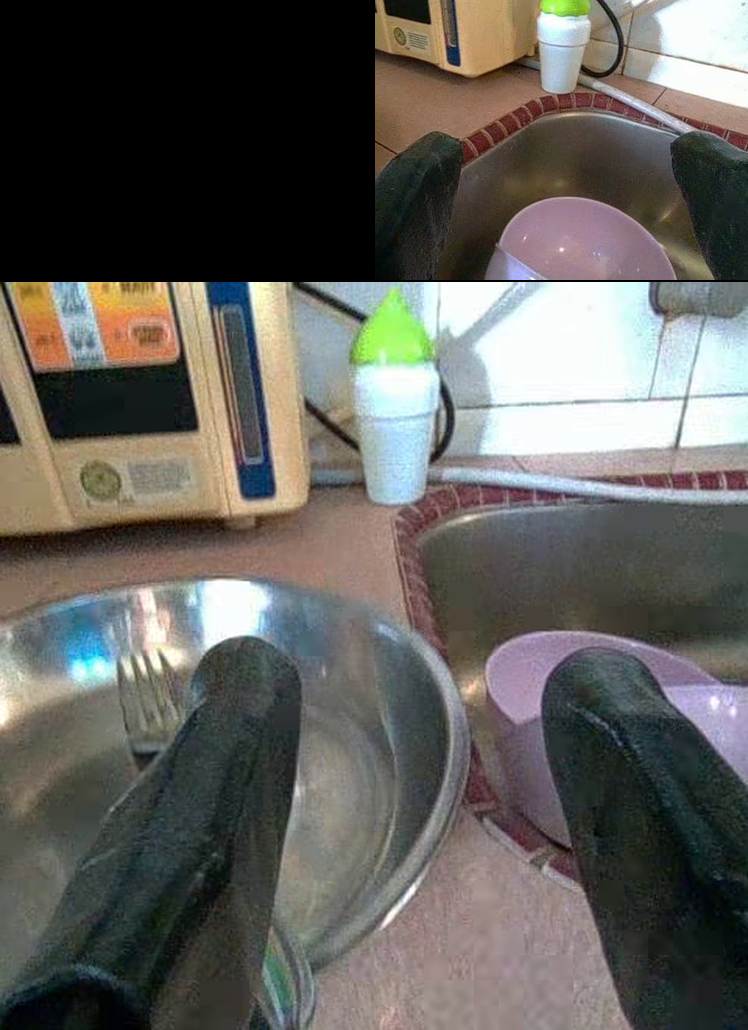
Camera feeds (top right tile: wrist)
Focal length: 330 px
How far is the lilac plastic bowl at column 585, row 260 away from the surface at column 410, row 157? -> Around 240 millimetres.
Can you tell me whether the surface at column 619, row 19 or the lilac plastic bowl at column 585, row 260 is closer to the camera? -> The lilac plastic bowl at column 585, row 260 is nearer.
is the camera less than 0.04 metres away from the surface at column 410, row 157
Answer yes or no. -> No
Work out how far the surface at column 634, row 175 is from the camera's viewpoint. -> The camera is 332 millimetres from the surface at column 634, row 175.
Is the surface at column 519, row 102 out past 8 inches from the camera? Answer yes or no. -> Yes
